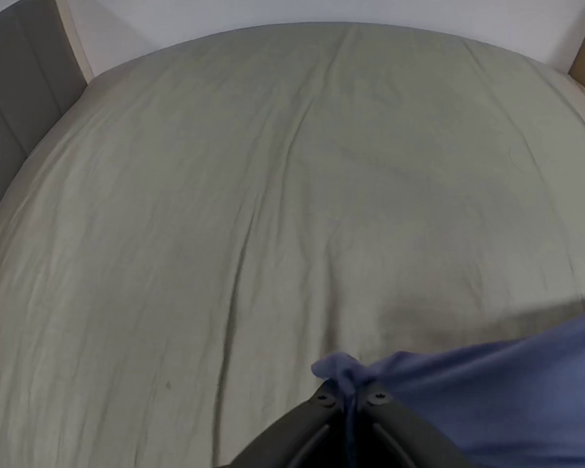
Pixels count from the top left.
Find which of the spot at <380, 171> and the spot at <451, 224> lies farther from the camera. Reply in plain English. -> It would be the spot at <380, 171>.
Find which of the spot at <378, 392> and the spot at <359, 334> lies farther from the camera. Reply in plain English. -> It would be the spot at <359, 334>.
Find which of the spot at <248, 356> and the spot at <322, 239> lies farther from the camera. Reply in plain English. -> It would be the spot at <322, 239>.
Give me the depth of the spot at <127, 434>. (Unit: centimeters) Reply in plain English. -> 13.0cm, roughly.
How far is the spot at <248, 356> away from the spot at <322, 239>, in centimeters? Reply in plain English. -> Around 9.2cm.
